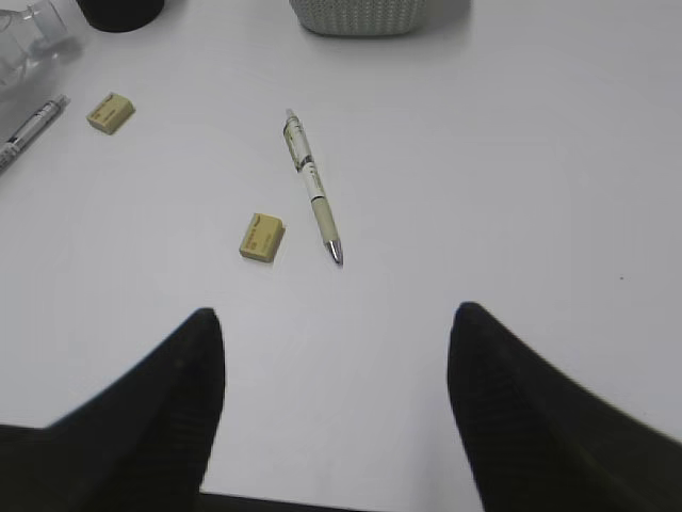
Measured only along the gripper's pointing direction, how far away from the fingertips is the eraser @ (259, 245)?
23.4 cm
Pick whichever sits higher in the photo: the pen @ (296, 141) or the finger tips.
The pen @ (296, 141)
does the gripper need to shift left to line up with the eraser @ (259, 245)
Yes
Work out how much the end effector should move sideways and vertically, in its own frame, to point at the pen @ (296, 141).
2.7 cm left, then 3.0 cm down
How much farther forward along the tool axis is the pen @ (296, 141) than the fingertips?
31.1 cm
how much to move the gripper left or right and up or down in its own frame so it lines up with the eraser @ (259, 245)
5.1 cm left, then 8.5 cm down
